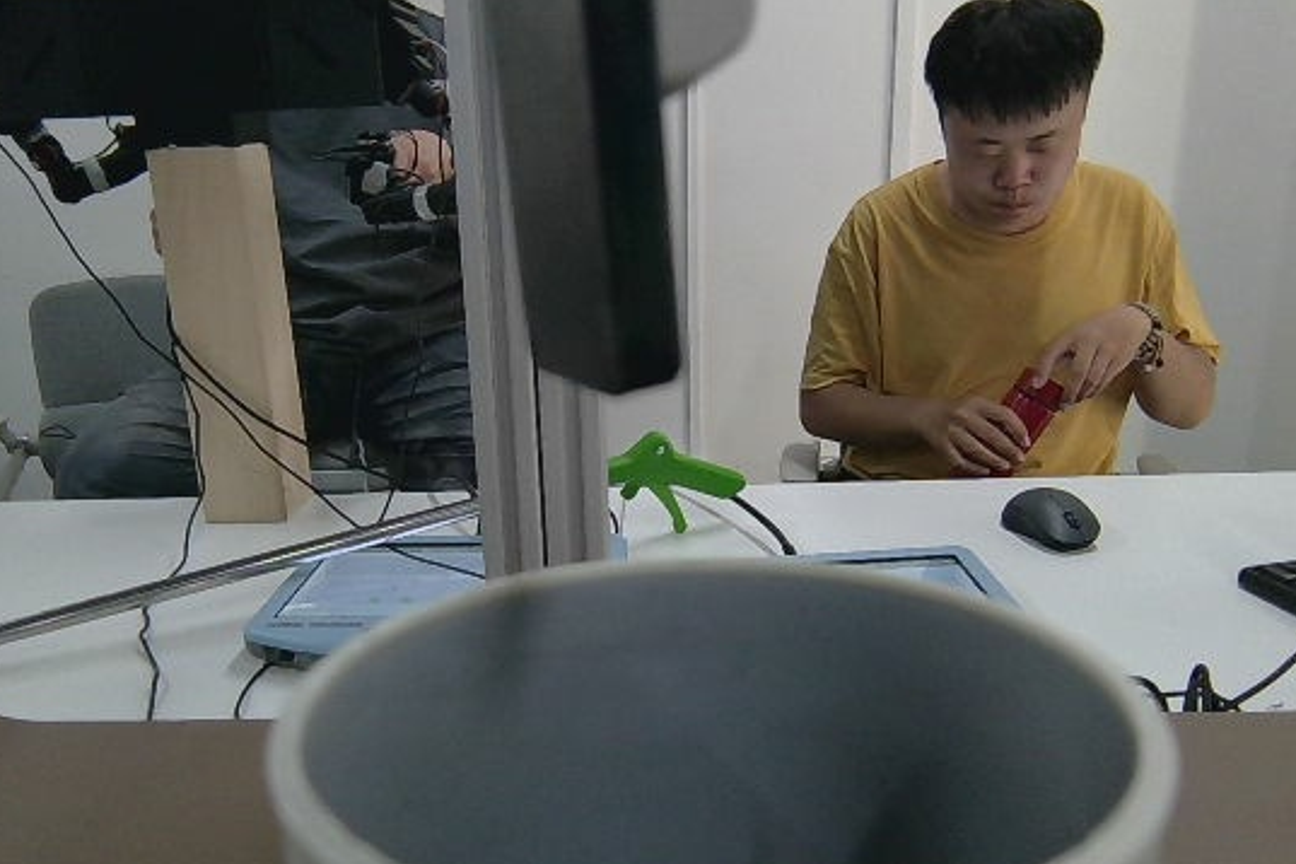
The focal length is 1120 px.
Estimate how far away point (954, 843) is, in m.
0.14
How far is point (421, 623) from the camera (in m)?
0.13
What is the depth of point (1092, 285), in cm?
141.4
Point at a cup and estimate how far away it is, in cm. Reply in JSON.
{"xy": [754, 814], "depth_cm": 14.5}
